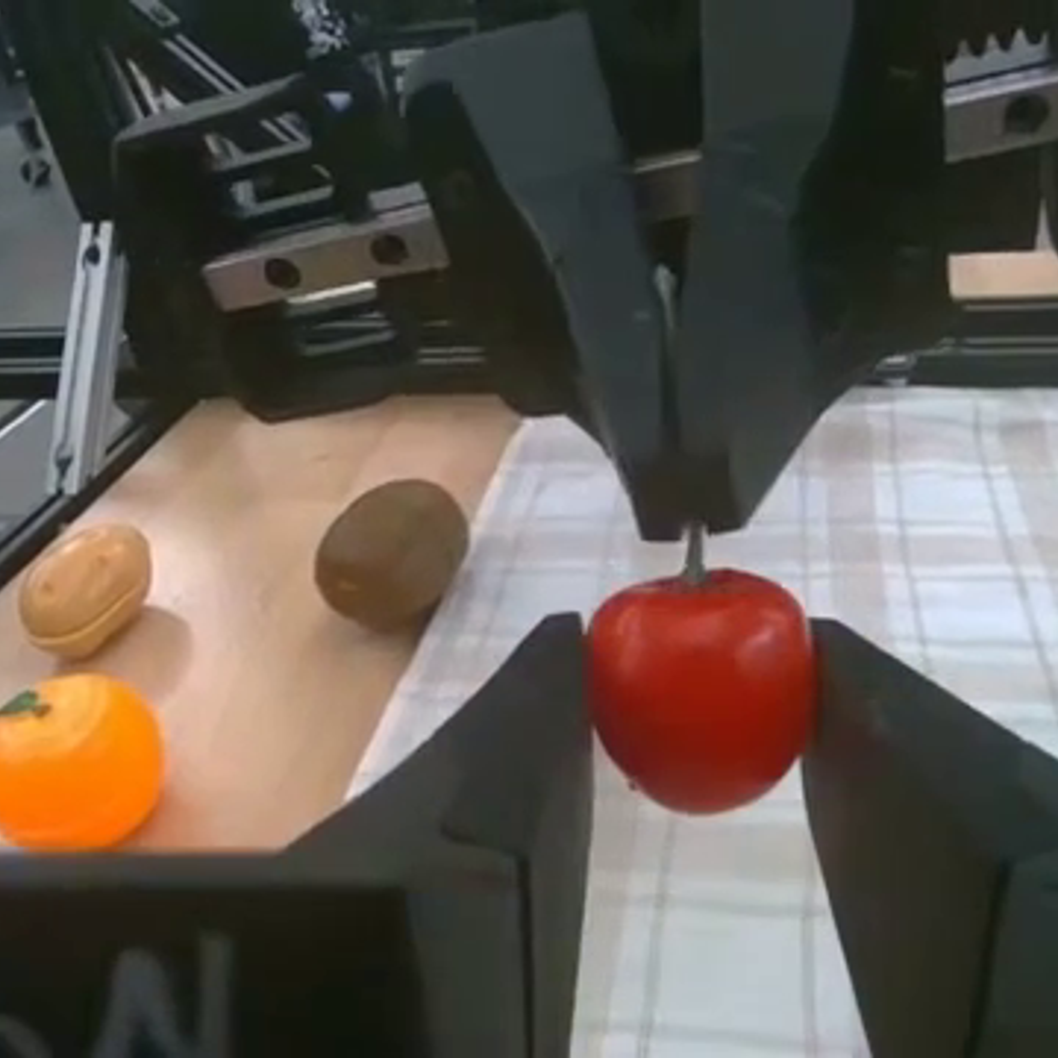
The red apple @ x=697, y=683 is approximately 2.3 cm in width.
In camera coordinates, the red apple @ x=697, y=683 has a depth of 8.9 cm.
